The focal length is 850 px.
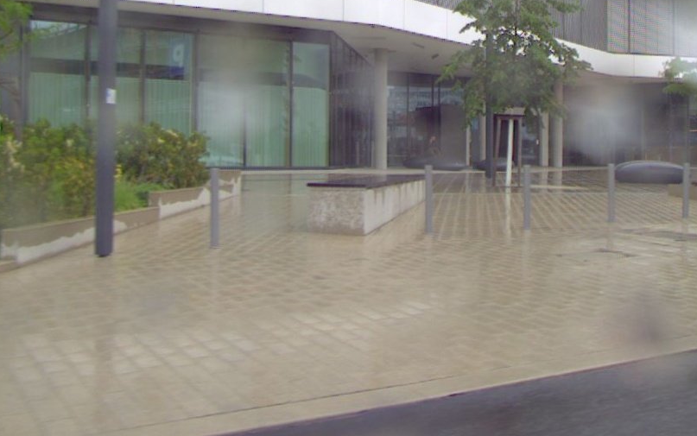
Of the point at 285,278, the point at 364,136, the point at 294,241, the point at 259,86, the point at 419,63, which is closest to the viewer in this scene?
the point at 285,278

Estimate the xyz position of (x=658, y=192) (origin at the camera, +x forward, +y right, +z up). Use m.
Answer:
(17.88, 6.54, 0.51)

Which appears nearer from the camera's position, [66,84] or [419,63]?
[66,84]

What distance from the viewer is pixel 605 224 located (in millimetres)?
13577

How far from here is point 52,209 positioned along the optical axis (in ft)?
35.3

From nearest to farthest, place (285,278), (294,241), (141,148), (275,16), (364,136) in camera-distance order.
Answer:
(285,278), (294,241), (141,148), (275,16), (364,136)

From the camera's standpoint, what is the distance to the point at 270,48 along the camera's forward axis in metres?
35.1

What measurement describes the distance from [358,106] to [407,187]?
20.8 m

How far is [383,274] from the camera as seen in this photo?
822 centimetres

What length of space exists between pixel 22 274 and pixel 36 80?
52.1 ft

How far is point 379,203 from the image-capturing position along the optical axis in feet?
41.9

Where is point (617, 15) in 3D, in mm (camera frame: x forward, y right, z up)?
(42745, 13803, 9953)

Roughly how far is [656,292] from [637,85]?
5099 cm

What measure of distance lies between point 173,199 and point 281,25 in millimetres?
14812

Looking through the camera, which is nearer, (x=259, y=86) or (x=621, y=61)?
(x=259, y=86)

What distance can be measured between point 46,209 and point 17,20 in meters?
2.84

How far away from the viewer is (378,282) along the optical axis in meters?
7.89

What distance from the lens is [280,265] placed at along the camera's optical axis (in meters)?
8.69

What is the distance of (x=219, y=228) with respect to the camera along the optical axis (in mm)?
11321

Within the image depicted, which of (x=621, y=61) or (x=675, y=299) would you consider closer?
(x=675, y=299)

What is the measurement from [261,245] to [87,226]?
2.26 metres

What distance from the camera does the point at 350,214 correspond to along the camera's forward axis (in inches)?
453

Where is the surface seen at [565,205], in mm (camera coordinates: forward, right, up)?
(14920, 3802, 219)
